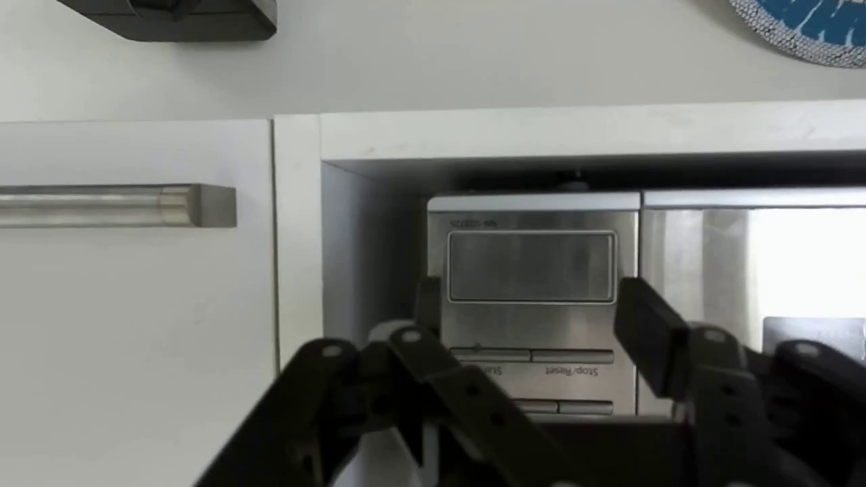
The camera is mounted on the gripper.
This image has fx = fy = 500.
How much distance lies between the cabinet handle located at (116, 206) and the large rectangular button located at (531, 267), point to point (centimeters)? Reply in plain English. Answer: The direct distance between the cabinet handle located at (116, 206) and the large rectangular button located at (531, 267) works out to 15.6 centimeters.
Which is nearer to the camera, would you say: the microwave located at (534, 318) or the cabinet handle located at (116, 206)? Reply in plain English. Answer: Of the microwave located at (534, 318) and the cabinet handle located at (116, 206), the lower depth value goes to the cabinet handle.
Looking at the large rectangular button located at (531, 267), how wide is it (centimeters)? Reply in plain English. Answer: The large rectangular button located at (531, 267) measures 2.9 centimeters across.
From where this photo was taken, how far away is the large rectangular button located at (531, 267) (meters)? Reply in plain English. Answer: In this image, the depth of the large rectangular button located at (531, 267) is roughly 0.205 meters.
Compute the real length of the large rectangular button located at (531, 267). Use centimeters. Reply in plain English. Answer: At full length, the large rectangular button located at (531, 267) measures close to 6.9 centimeters.
